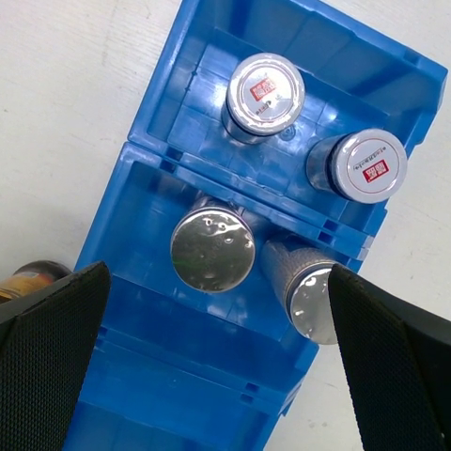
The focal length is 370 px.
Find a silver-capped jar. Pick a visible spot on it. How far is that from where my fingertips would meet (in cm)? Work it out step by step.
Where the fingertips would meet: pixel (217, 272), depth ≈ 14.9 cm
Silver-capped jar: pixel (265, 91), depth ≈ 28.5 cm
Ahead = object depth - fingertip depth = 28.5 - 14.9 = 13.6 cm
Right of the fingertips ≈ 3.1 cm
Down from the fingertips ≈ -12.5 cm
Total distance = sqrt(ahead^2 + right^2 + down^2) = sqrt(13.6^2 + 3.1^2 + (-12.5)^2) = 18.7 cm
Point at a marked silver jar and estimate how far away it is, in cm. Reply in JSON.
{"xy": [361, 164], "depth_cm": 29.8}
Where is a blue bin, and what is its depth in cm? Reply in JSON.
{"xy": [194, 370], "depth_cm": 30.1}
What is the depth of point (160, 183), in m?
0.380
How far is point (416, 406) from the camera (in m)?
0.079
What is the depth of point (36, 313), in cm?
9.6
